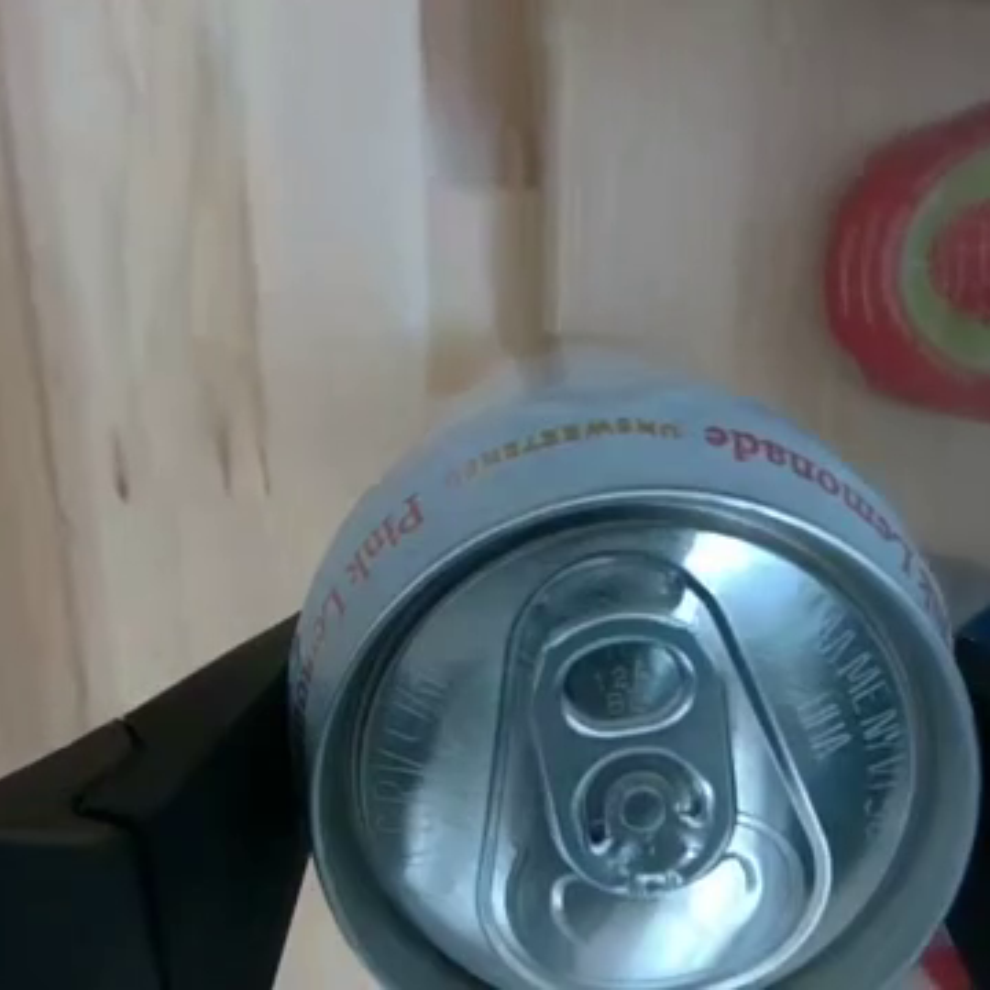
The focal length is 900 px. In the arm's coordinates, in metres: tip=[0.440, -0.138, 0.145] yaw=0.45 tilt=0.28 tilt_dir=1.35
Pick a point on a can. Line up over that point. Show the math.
Can: at (636, 727)
Where the gripper would land: (607, 651)
Error right in the picture ≈ -0.007 m (as if seen from straight overhead; perspective puts the point's pixel right of the landing spot)
Error up in the picture ≈ 0.004 m
Picture right, in the arm's axes = (cos(yaw), sin(yaw)) = (cos(0.45), sin(0.45)) = (0.900, 0.435)
Picture up, in the arm's axes = (-sin(yaw), cos(yaw)) = (-0.435, 0.900)
Move = error right × picture right + error up × picture up = -0.007 × (0.900, 0.435) + 0.004 × (-0.435, 0.900) = (-0.008, 0.001) m
Goal = tip + move = (0.440, -0.138) + (-0.008, 0.001) = (0.432, -0.137) m
Distance to move = √((-0.008)² + 0.001²) = 0.008 m
Lined up already (within 0.02 m)? 0.008 < 0.02, so yes
